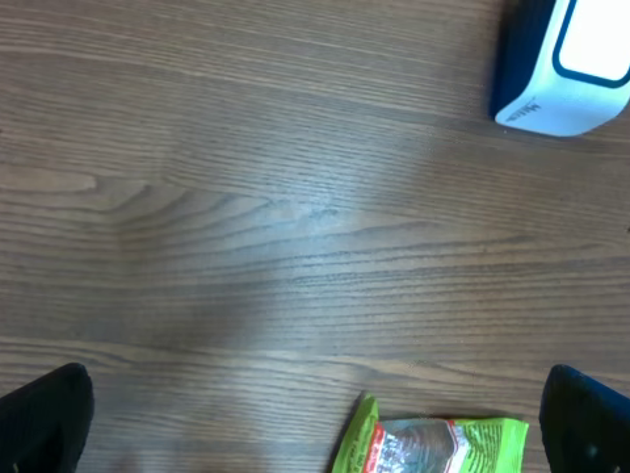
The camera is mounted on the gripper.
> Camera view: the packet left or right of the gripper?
Right
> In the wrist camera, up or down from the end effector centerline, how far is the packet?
Down: 24.8 centimeters
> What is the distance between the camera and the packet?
36.3 centimeters
